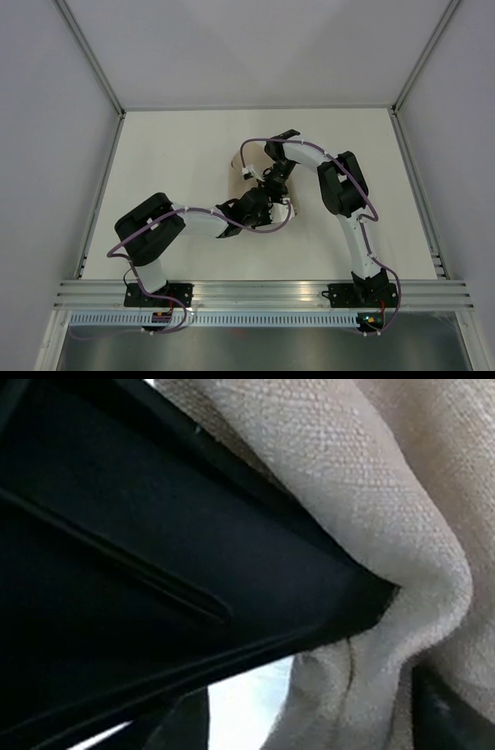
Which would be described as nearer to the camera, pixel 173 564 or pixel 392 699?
pixel 173 564

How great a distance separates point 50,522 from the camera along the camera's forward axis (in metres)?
0.104

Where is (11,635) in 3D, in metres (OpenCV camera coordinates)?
(-0.035, 0.011, 0.107)

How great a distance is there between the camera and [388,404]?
13.7cm

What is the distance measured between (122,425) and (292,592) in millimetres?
43

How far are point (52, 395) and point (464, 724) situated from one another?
8.0cm

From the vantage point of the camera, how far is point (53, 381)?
102 mm

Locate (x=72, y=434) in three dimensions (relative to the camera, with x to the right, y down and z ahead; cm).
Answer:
(-2.5, -1.9, 10.5)

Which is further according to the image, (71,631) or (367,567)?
(367,567)

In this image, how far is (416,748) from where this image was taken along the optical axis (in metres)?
0.144

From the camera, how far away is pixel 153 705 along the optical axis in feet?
0.394

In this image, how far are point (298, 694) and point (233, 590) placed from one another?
0.038 meters

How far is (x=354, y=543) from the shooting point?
0.128 m

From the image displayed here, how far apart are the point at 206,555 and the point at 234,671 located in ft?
0.075

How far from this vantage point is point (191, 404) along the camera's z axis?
0.408 ft

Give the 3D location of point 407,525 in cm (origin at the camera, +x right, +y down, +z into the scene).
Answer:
(2.9, -0.7, 12.3)

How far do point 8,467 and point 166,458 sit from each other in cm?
2.4

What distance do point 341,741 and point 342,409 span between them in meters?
0.069

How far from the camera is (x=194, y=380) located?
11.7 centimetres

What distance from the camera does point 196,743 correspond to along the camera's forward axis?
134 mm
